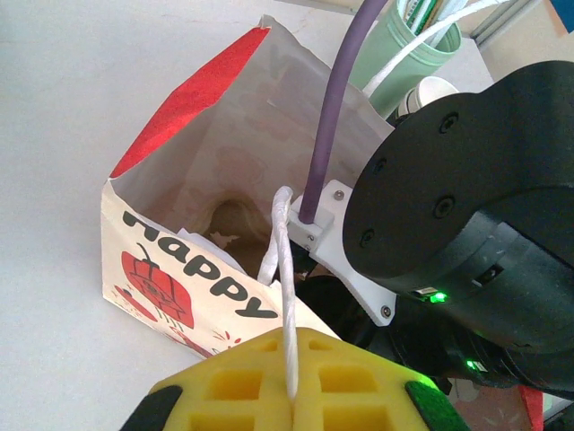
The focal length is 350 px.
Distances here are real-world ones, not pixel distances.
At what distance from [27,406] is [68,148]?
0.784 feet

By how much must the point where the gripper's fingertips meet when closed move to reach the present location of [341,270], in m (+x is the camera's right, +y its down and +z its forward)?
(0.025, -0.007, 0.084)

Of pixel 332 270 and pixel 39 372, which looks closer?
pixel 332 270

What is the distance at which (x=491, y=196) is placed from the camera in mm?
73

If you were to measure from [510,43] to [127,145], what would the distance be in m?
0.855

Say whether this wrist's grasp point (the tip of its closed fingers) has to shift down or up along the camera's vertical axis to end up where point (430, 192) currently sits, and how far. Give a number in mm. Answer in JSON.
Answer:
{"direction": "up", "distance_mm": 41}

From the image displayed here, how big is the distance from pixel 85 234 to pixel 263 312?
9.96 inches

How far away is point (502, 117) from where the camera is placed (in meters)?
0.078

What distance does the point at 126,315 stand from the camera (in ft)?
1.093

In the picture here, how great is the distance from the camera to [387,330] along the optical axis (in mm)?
186

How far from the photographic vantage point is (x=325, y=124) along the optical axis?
0.147 m

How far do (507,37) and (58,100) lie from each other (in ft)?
2.969

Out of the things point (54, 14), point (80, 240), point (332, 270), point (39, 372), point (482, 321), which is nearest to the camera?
point (482, 321)

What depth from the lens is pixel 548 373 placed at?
5.08 inches

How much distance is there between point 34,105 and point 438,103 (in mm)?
416

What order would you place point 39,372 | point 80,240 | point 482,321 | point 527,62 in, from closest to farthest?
point 482,321
point 39,372
point 80,240
point 527,62

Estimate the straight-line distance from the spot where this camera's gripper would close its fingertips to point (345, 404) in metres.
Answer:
0.036

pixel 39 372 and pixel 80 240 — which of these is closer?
pixel 39 372

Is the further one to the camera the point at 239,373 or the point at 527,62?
the point at 527,62

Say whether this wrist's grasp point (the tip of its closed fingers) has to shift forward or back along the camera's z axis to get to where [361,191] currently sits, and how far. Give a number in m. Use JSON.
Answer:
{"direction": "forward", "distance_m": 0.027}

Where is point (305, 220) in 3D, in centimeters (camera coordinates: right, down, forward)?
(0.9, 0.3, 18.1)

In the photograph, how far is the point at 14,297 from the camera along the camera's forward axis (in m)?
0.304

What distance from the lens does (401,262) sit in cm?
8.9

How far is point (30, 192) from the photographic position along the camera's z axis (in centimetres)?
33.7

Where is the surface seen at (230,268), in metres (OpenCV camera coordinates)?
(-0.025, 0.024, 0.156)

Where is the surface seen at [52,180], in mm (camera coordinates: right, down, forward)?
(-234, -34, 348)

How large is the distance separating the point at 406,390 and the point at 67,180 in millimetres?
386
